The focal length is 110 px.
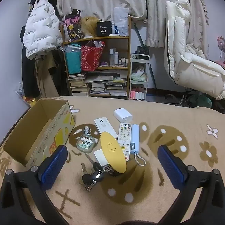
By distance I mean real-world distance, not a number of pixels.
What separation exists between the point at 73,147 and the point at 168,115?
406 millimetres

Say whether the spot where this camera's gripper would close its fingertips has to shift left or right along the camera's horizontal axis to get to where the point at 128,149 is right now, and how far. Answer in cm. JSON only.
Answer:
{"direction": "right", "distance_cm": 4.7}

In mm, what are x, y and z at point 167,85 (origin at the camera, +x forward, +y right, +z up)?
(1278, 750, 368)

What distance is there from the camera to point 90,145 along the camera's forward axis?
307 millimetres

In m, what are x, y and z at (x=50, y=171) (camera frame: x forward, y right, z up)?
(0.065, -0.049, -0.047)

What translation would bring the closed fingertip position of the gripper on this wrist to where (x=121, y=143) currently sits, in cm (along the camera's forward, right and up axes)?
(18.7, 2.6, -5.7)

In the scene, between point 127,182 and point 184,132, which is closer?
point 127,182

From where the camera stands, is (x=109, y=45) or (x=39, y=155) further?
(x=109, y=45)

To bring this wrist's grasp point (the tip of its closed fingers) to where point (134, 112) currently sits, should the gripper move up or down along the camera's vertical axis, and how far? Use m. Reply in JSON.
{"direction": "up", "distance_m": 0.038}

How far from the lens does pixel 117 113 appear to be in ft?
1.362

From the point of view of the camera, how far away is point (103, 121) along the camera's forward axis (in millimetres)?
388

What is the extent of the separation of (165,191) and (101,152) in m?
0.213

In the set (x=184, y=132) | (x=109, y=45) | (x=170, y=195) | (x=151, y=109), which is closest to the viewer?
(x=170, y=195)

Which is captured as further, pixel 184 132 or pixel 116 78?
pixel 116 78

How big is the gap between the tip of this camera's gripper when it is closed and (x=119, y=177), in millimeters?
177

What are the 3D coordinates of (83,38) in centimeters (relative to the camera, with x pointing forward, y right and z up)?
(86.4, -28.9, 75.7)

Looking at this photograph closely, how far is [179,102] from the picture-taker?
3.366 ft

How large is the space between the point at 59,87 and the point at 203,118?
54.12 inches

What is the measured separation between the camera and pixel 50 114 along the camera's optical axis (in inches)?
14.88

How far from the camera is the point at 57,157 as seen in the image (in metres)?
0.079

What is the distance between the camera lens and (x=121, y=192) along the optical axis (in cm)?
21.2

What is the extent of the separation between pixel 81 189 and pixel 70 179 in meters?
0.042

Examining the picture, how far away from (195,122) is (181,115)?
8.2 cm

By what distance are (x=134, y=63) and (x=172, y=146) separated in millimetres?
977

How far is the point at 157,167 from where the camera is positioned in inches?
10.09

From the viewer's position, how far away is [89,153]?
0.990 feet

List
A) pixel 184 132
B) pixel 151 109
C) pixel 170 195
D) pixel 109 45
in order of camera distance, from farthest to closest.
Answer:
1. pixel 109 45
2. pixel 151 109
3. pixel 184 132
4. pixel 170 195
